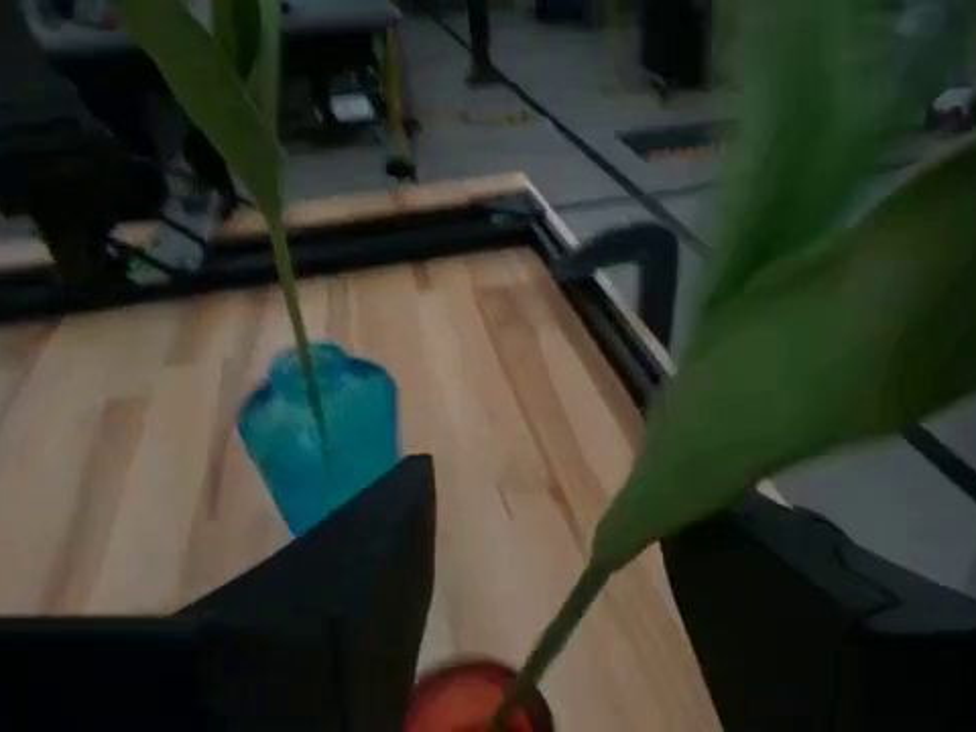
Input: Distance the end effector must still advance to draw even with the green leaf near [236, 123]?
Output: The green leaf near [236, 123] lies ahead of the gripper tips, along the gripper axis, by 82 mm.
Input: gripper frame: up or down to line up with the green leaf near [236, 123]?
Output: For pointing at the green leaf near [236, 123], the required vertical shift in the gripper frame is up.
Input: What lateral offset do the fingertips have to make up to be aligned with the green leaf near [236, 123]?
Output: I need to move sideways to line up with the green leaf near [236, 123], and the move is 75 mm to the left.
